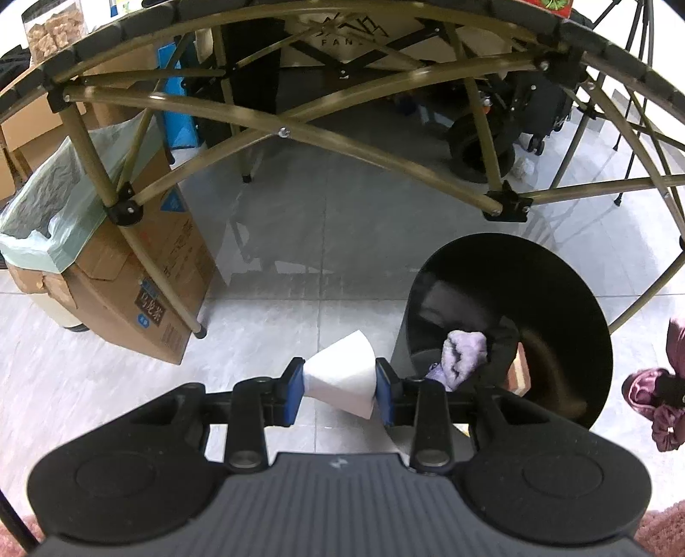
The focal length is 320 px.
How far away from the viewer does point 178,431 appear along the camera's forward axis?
0.210ft

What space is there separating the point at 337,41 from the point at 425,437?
0.752m

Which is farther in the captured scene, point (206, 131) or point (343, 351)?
point (206, 131)

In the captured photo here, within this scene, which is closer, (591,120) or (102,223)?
(102,223)

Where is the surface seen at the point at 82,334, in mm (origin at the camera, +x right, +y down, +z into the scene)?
(-567, 104, 528)

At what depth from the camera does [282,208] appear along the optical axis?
0.706 meters

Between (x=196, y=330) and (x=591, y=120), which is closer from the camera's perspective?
(x=196, y=330)

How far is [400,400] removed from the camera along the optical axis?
98 millimetres

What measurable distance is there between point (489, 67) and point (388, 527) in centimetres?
24.4

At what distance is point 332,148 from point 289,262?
1.376 feet

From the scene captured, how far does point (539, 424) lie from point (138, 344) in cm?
54.5

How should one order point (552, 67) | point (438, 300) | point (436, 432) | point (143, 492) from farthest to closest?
point (438, 300) → point (552, 67) → point (436, 432) → point (143, 492)

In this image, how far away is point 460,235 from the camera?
0.661 m

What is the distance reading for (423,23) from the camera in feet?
1.560

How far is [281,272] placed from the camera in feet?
2.001

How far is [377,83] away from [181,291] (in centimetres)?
44.6

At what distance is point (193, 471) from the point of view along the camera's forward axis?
0.166ft

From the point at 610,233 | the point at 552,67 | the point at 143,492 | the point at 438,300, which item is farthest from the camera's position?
the point at 610,233

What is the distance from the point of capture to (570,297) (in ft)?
0.924

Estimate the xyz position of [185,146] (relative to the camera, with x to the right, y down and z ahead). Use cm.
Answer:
(-50.0, -45.3, 87.1)

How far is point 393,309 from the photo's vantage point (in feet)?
1.854

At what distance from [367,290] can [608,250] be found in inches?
27.54

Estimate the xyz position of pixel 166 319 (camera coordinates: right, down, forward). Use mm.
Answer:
(-276, 52, 454)
